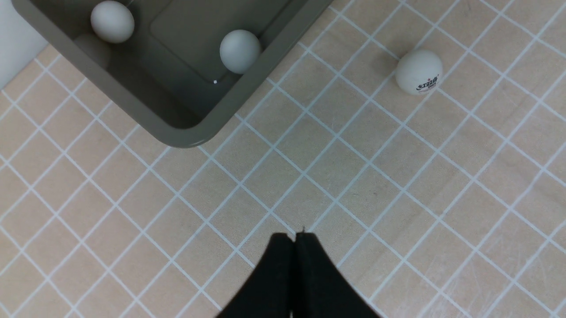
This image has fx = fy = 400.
The estimated depth of the surface at [535, 128] from the camera is 0.360m.
Taking the surface at [537, 293] as the reference, the surface at [42, 142] is farther away by 0.073m.
The real-world distance between the surface at [149, 118] and the surface at [324, 62] is approximately 0.179m.
Along the camera's viewing axis, the surface at [372, 232] is 0.361m out.
In this photo, of the surface at [324, 62] and the surface at [149, 118], the more distant one is the surface at [324, 62].
Straight-line distance, the surface at [421, 107] to the surface at [537, 293]: 0.187m.
The surface at [535, 128] and the surface at [42, 142] are 0.476m apart.
